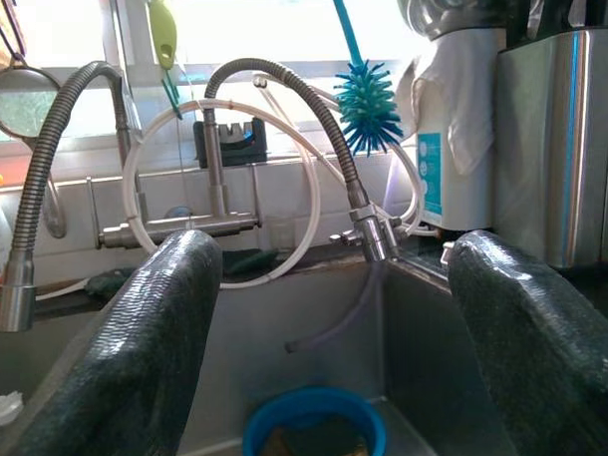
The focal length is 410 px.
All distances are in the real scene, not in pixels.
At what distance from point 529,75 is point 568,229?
151 mm

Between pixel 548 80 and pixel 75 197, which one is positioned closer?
pixel 548 80

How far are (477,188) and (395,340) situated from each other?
0.696 feet

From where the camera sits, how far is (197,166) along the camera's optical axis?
0.497m

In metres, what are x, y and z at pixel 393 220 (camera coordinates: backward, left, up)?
(-0.365, -0.082, 0.007)

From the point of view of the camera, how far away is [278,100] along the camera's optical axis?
53.2 centimetres

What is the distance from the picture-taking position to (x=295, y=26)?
1.910ft

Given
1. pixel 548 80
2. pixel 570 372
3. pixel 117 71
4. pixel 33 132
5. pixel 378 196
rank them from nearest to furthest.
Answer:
1. pixel 570 372
2. pixel 548 80
3. pixel 117 71
4. pixel 33 132
5. pixel 378 196

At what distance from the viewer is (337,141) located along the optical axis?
352 millimetres

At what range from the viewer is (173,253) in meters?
0.082

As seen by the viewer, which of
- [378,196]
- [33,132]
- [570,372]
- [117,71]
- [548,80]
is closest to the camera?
[570,372]

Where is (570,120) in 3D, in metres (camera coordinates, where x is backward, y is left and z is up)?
(-0.350, -0.240, 0.097)

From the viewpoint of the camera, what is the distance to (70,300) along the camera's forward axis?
42.8cm

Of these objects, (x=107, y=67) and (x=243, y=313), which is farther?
(x=243, y=313)

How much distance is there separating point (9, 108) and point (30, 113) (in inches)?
0.74

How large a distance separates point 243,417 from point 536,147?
0.452 meters

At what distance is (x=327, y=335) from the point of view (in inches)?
20.21

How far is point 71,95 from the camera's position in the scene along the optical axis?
32.0cm

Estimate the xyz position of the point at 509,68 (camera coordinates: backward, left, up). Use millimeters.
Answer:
(-393, -207, 161)

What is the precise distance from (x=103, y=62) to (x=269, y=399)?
1.389 feet

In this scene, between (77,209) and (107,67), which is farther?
(77,209)

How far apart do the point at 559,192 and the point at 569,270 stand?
3.00 inches

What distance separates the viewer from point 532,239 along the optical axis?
0.386 meters
